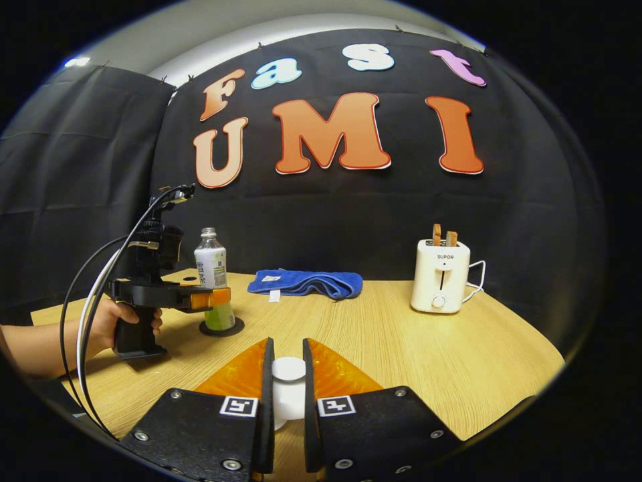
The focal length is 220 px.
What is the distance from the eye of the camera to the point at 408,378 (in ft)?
0.655

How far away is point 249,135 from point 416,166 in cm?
56.5

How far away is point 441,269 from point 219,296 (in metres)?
0.390

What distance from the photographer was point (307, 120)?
1.903ft

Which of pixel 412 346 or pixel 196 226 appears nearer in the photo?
pixel 412 346

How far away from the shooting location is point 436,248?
376 mm

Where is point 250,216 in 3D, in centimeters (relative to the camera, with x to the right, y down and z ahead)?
(-23.3, -9.4, 67.8)

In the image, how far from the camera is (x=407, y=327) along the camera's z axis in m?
0.340

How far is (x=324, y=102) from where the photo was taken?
56.2 centimetres

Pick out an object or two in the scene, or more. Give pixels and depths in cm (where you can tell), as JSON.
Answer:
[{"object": "coaster", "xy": [221, 329], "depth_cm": 32.7}, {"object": "blue folded cloth", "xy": [303, 283], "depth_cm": 54.4}, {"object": "wooden table", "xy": [391, 355], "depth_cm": 26.1}, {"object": "white teacup lid", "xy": [289, 391]}, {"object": "cream toaster", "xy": [439, 284], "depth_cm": 36.1}, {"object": "bottle", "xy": [210, 264], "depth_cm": 30.2}]

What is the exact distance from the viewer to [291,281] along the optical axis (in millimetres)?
586

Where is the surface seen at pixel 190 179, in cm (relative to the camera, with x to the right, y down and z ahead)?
(-54.1, -30.8, 74.2)

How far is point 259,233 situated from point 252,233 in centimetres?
2.9

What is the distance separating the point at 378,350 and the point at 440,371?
11.0cm

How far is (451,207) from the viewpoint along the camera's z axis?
0.498 m

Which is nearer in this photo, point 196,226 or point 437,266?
point 437,266

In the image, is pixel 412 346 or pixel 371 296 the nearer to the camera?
pixel 412 346

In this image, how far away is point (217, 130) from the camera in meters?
0.694
